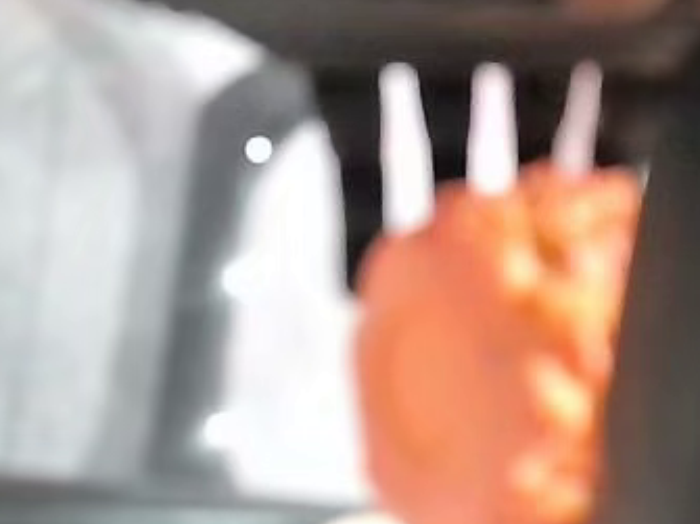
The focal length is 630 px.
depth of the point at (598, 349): 3.7 inches
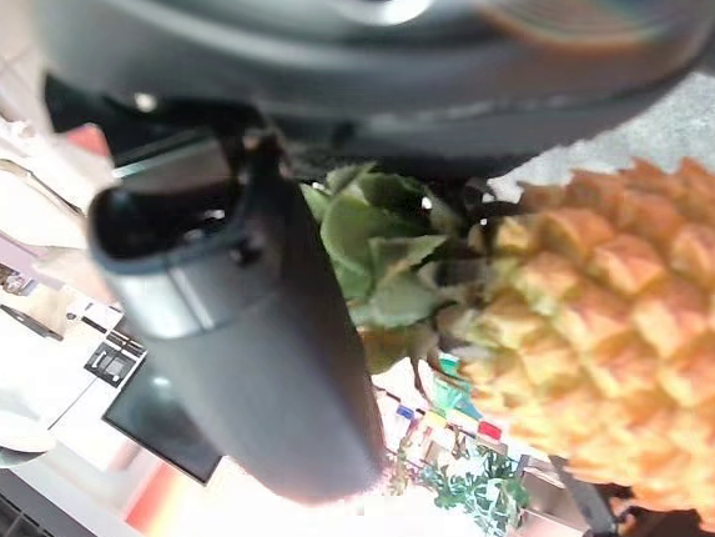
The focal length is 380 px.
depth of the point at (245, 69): 1.8 inches
